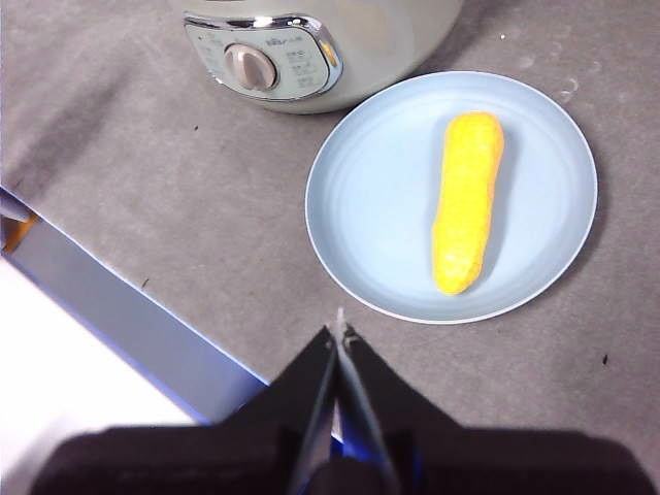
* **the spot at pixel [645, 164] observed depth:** 12.5 inches
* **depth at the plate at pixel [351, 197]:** 14.3 inches
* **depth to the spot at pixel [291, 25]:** 11.9 inches
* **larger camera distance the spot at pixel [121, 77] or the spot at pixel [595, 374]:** the spot at pixel [121, 77]
